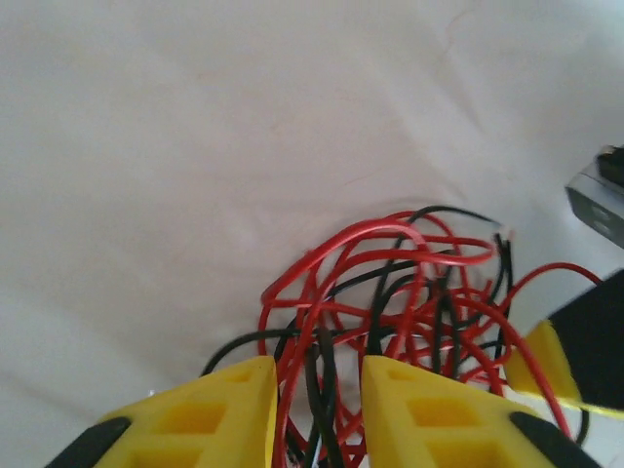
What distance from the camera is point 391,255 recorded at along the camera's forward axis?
18.3 cm

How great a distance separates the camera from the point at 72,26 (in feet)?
0.548

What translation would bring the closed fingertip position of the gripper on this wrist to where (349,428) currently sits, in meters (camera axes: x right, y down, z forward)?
(0.014, 0.046, 0.064)

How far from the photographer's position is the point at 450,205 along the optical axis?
0.214 metres

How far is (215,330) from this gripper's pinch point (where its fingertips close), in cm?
7.6

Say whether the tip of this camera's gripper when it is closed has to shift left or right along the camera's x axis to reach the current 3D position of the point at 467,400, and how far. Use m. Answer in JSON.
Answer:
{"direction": "right", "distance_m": 0.026}

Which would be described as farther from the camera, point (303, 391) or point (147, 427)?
point (303, 391)

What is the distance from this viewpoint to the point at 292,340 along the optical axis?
161mm

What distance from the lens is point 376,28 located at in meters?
0.228

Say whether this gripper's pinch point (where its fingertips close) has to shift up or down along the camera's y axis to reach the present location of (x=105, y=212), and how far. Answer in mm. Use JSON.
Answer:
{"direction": "up", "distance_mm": 43}

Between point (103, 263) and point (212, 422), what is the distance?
4.01 inches

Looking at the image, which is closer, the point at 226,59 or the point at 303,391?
the point at 303,391

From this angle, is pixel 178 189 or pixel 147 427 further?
pixel 178 189

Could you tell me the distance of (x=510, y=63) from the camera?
262 mm

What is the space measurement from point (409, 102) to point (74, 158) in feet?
0.571

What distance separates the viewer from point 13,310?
0.445 feet

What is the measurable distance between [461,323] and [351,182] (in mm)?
87

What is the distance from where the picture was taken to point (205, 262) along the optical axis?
0.162 meters

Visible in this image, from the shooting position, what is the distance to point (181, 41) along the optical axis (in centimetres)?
18.3

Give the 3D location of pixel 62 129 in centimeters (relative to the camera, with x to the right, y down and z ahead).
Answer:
(-10.3, -4.3, 15.6)

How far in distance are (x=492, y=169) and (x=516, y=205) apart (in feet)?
0.086

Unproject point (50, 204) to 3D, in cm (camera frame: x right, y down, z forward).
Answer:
(-10.2, -1.1, 14.8)

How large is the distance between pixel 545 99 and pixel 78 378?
1.033 ft

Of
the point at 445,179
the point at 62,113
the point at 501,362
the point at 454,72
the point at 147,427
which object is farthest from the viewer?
the point at 454,72

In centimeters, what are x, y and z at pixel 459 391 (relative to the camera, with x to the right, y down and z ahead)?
(2.8, 3.0, 7.1)

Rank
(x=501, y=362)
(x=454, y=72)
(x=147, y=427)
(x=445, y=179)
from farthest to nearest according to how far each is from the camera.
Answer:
(x=454, y=72) → (x=445, y=179) → (x=501, y=362) → (x=147, y=427)

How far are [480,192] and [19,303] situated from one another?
228mm
